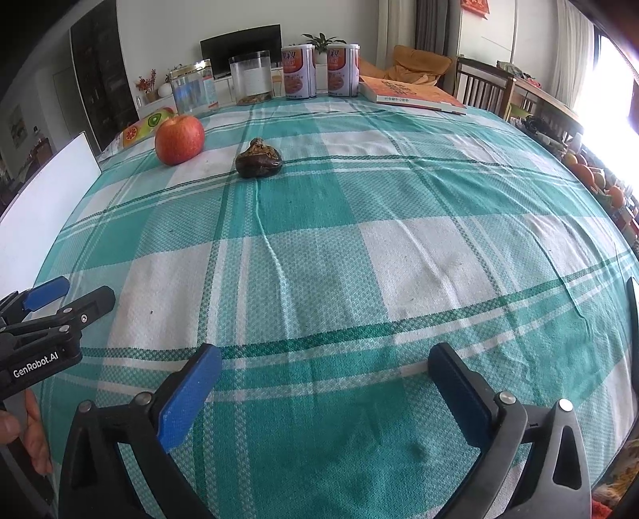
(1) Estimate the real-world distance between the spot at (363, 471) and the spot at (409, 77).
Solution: Estimated: 210.9 centimeters.
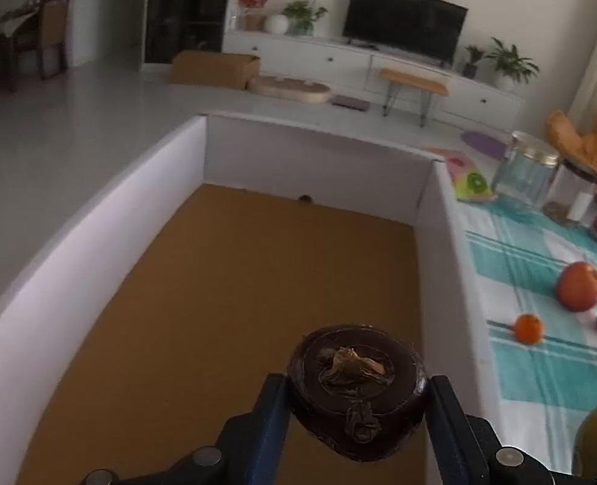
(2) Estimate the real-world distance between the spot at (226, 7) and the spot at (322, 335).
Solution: Estimated: 314.9 centimeters.
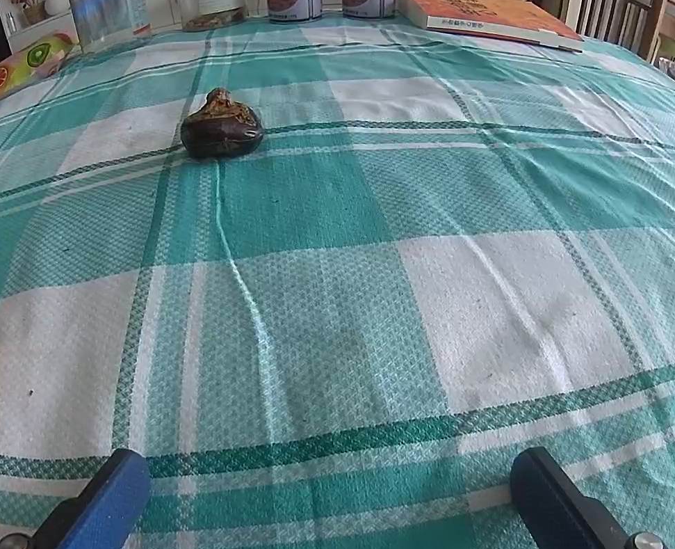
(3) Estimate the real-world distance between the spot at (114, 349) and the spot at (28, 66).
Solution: Estimated: 46.8 centimeters.
